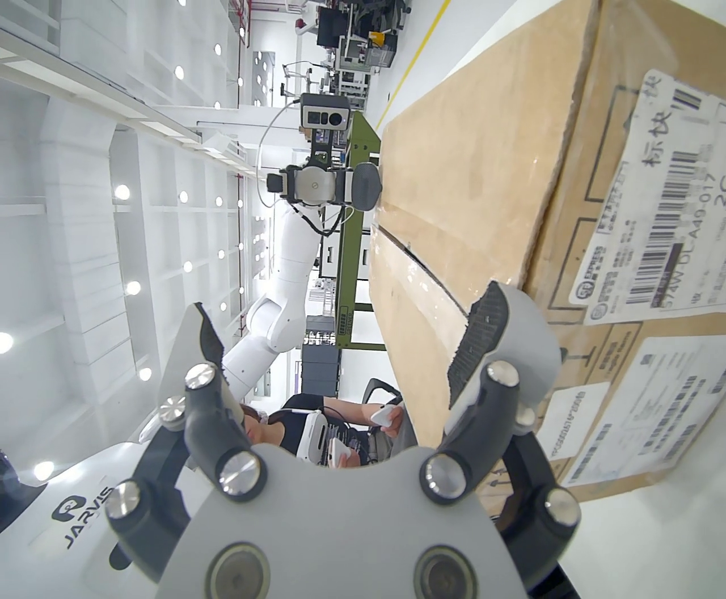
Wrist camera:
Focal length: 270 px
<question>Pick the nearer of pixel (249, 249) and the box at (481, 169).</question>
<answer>the box at (481, 169)</answer>
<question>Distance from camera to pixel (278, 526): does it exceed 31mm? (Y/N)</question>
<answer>Y</answer>
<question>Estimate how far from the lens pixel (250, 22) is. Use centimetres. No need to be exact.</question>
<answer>567cm</answer>
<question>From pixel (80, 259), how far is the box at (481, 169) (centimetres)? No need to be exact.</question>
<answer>515cm</answer>
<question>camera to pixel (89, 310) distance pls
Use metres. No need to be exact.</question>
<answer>3.70m</answer>
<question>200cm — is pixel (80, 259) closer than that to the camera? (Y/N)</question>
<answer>N</answer>
